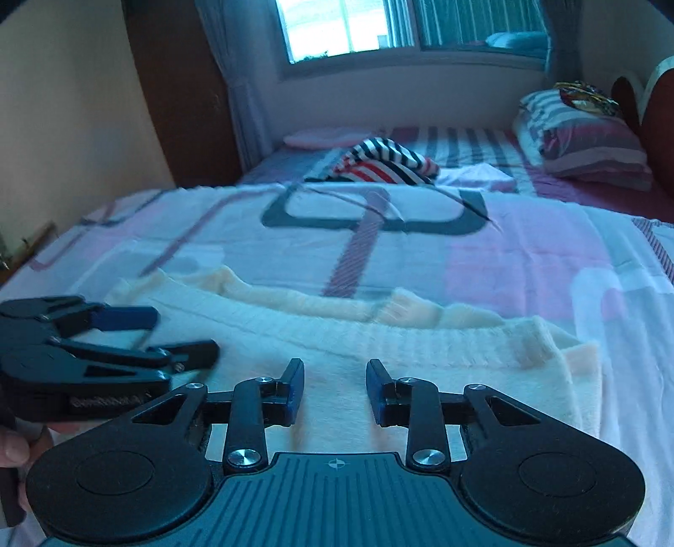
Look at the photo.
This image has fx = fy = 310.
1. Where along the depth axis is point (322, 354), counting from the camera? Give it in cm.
Roughly 19.1 cm.
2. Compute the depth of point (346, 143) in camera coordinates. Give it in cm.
Roughly 144.9 cm.
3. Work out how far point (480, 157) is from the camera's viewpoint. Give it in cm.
Roughly 110.0 cm.
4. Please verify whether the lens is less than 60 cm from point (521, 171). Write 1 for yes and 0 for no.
0
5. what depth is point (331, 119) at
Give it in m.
Roughly 1.697 m.
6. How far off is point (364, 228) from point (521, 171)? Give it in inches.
Roughly 39.5 in.
